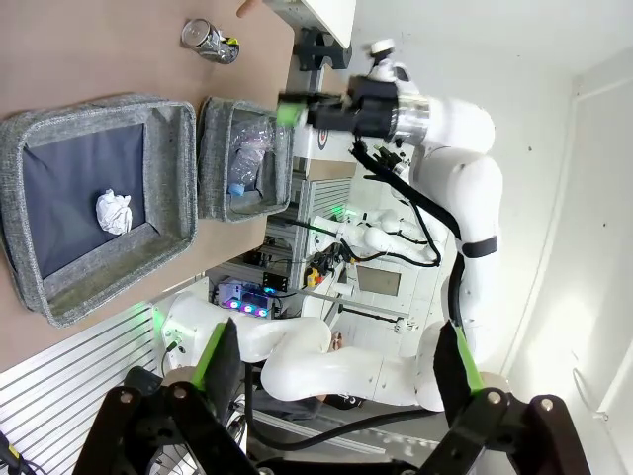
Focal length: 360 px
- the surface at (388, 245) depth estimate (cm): 186.3
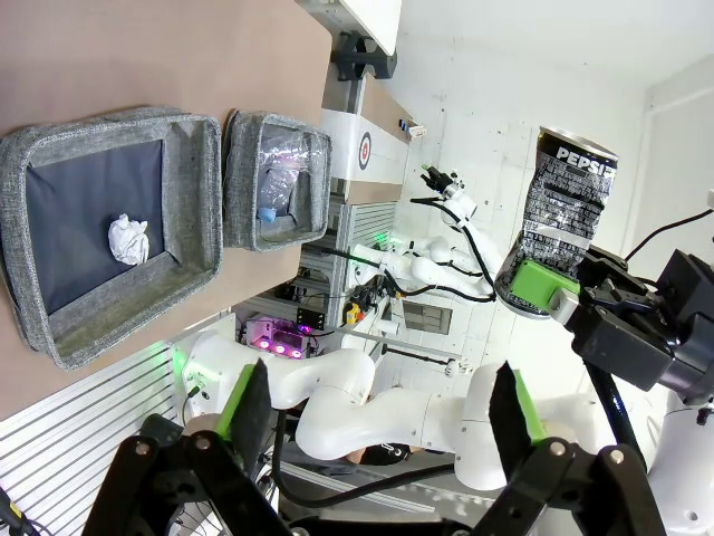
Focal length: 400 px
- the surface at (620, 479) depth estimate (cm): 7.6
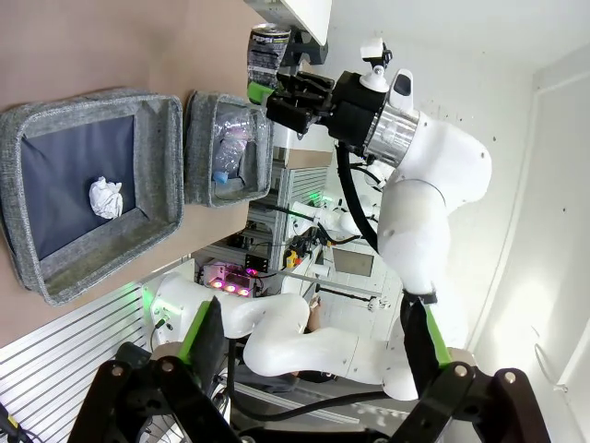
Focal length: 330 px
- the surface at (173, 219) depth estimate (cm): 50.3
